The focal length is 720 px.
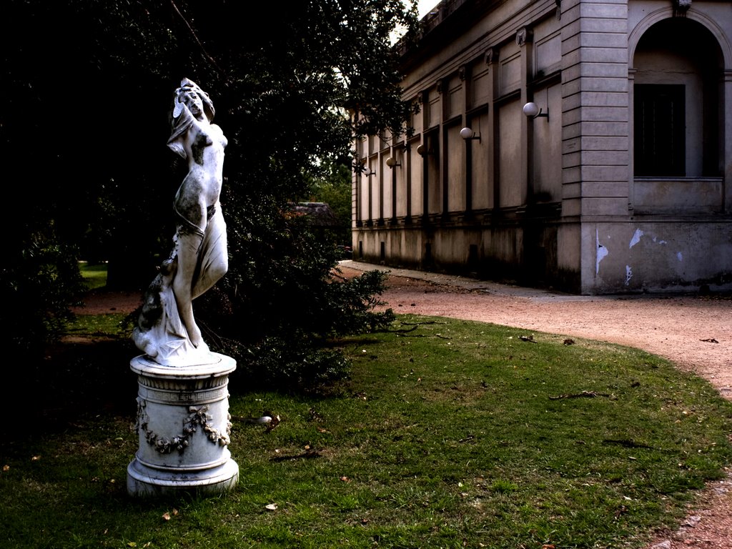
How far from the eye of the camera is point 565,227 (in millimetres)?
17609

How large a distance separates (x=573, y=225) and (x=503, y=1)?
27.2 feet

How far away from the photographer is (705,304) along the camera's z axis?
1509 centimetres

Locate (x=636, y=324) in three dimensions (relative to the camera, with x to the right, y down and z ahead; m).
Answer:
(4.65, 0.87, 12.42)

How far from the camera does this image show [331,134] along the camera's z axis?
31.0 feet

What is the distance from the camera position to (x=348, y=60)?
46.2ft

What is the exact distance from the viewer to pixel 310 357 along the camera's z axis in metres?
7.40

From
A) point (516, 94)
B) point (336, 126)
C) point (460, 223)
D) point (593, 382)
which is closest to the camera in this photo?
point (593, 382)

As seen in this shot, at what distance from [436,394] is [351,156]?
18.0 feet

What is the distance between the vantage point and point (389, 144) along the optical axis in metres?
33.7

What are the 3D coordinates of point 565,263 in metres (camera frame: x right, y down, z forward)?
(4.87, -0.27, 17.64)

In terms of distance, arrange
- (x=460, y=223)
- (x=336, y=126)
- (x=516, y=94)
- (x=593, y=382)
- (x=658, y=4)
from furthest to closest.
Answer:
(x=460, y=223) → (x=516, y=94) → (x=658, y=4) → (x=336, y=126) → (x=593, y=382)

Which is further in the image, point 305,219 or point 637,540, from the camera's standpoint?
point 305,219

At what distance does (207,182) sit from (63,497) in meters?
2.28

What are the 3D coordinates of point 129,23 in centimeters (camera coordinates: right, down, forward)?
(-227, -241, 695)

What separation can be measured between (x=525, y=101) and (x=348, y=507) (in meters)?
17.5

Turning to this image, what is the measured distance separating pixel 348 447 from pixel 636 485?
218 centimetres

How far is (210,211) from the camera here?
475cm

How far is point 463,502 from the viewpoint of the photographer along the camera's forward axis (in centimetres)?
463

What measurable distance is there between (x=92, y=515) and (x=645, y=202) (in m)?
15.8

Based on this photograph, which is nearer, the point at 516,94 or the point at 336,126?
the point at 336,126

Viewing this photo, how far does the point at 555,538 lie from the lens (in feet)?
13.4

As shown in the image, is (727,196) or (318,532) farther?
(727,196)
